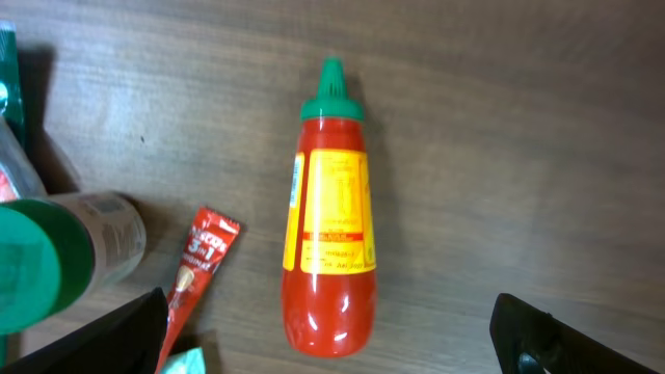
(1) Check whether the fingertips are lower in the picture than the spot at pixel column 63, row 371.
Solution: Nope.
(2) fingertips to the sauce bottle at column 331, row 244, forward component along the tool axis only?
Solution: 0.092 m forward.
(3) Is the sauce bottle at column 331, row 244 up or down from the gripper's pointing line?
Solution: Down.
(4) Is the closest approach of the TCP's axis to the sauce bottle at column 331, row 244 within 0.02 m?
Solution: nope
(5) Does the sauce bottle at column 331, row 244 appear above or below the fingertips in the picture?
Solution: Above.
